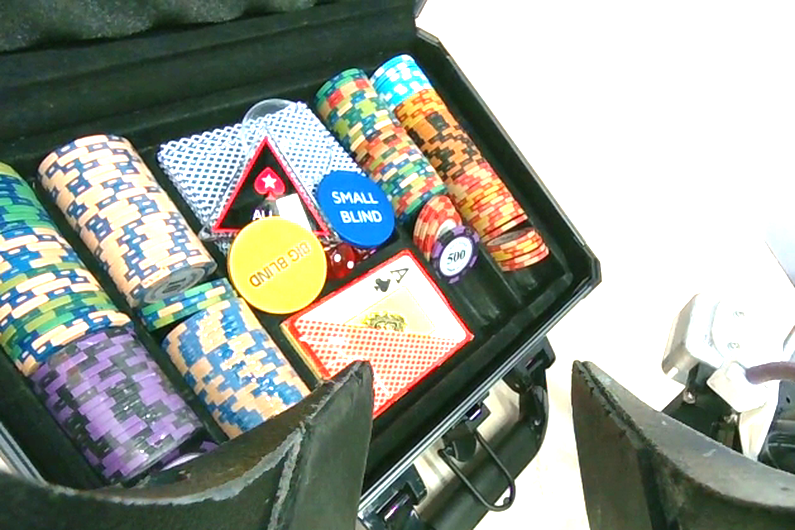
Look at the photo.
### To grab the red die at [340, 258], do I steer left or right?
left

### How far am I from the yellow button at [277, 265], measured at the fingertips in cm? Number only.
16

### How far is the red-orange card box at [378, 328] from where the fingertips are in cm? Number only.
15

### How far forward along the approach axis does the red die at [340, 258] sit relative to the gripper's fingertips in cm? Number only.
13

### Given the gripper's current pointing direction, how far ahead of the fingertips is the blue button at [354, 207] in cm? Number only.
16

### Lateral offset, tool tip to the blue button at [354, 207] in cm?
left by 7

